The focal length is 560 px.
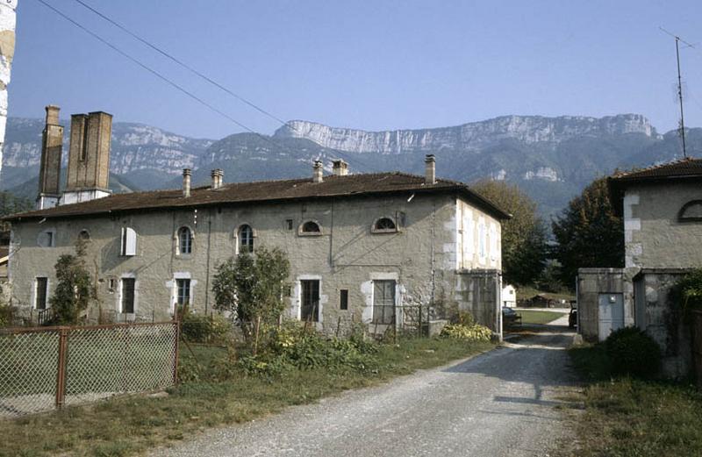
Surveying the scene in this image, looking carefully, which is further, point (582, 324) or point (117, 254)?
point (117, 254)

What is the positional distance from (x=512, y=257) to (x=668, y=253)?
62.5ft

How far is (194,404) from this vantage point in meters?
8.12

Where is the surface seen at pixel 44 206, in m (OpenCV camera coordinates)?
(-20.41, -1.46, 37.44)

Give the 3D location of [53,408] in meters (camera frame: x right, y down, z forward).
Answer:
(-4.16, 2.51, 7.86)

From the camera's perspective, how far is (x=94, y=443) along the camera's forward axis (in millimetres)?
6113

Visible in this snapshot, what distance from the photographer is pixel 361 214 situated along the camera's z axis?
22.3 m

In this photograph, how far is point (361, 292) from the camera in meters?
21.9

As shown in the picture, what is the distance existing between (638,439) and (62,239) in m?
29.5

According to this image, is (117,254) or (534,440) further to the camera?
(117,254)

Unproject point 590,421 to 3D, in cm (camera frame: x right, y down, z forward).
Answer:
(324, 261, 762)

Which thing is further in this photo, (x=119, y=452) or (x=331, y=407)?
(x=331, y=407)

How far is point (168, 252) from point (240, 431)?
2063 cm

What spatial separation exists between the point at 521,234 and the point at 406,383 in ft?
99.0

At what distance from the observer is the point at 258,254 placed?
1481 cm

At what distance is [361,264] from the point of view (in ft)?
72.3

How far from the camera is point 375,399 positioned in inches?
359

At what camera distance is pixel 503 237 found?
38594mm

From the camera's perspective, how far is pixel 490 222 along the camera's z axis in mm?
26172

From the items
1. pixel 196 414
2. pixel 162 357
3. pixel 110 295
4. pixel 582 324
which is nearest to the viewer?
pixel 196 414

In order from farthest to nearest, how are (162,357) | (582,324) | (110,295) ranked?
(110,295) > (582,324) > (162,357)

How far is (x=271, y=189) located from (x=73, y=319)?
9.79 meters

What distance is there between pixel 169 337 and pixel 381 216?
10.9 m
